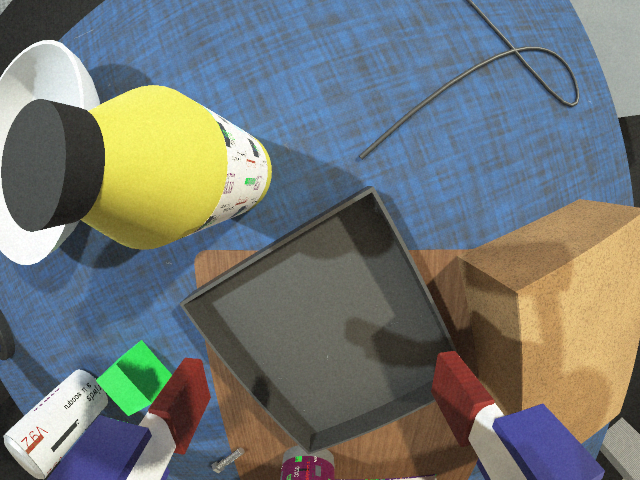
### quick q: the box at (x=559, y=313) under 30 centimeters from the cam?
yes

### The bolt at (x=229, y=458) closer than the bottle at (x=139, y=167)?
no

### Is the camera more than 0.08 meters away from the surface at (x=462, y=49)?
yes

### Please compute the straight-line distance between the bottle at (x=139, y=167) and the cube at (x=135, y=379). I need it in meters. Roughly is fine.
0.21 meters

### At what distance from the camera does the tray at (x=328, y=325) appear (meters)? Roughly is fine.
0.21 meters

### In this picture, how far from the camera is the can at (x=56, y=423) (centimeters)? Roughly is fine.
16 centimeters

